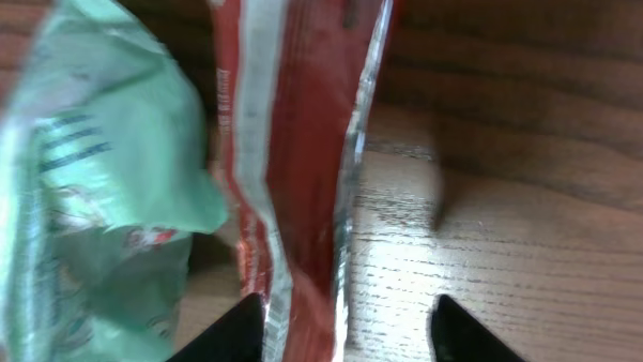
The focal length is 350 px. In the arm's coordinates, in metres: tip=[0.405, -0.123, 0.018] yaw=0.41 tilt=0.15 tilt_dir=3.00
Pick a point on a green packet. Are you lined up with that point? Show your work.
Green packet: pixel (110, 194)
Where the gripper would land: (352, 261)
Offset right in the picture ~ -0.045 m
Offset up in the picture ~ 0.039 m
Picture right, in the arm's axes = (cos(yaw), sin(yaw)) = (cos(0.41), sin(0.41)) = (0.917, 0.399)
Picture up, in the arm's axes = (-sin(yaw), cos(yaw)) = (-0.399, 0.917)
Move = offset right * picture right + offset up * picture up = -0.045 * (0.917, 0.399) + 0.039 * (-0.399, 0.917) = (-0.057, 0.018) m
Goal = tip + move = (0.405, -0.123) + (-0.057, 0.018) = (0.348, -0.105) m
Distance to move = sqrt((-0.057)**2 + 0.018**2) = 0.060 m
Lined up (within 0.02 m)? 0.060 >= 0.02, so no
